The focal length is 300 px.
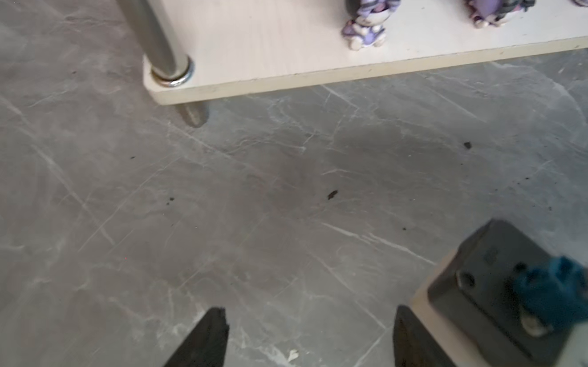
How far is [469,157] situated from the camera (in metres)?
0.277

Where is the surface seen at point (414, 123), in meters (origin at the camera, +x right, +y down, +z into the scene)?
(0.120, -0.056, 0.287)

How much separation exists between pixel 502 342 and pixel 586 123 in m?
0.333

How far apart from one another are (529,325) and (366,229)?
16.6cm

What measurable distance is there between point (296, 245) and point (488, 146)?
0.207 metres

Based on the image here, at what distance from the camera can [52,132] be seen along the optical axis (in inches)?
10.82

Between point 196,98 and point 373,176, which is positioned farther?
point 373,176

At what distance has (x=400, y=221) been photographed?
25.7cm

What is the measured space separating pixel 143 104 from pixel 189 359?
10.36 inches

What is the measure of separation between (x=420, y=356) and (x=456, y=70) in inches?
12.47

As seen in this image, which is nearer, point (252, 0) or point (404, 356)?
point (404, 356)

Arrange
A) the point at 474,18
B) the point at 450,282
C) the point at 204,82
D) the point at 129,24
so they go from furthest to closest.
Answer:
the point at 474,18 → the point at 204,82 → the point at 129,24 → the point at 450,282

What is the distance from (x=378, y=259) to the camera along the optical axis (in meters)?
0.248

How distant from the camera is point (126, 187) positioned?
26.1 cm

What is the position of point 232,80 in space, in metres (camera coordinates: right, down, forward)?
(-0.046, -0.072, 0.220)

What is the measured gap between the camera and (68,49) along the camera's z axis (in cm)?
30.2

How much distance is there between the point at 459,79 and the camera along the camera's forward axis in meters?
0.305

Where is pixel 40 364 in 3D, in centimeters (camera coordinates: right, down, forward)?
(-17.0, 11.3, 22.4)

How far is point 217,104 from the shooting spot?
288 millimetres

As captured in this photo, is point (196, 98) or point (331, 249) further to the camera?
point (331, 249)

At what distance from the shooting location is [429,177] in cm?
27.0

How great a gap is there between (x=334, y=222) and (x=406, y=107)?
0.440 feet

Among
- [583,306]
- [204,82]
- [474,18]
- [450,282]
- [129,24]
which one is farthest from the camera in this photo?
[474,18]
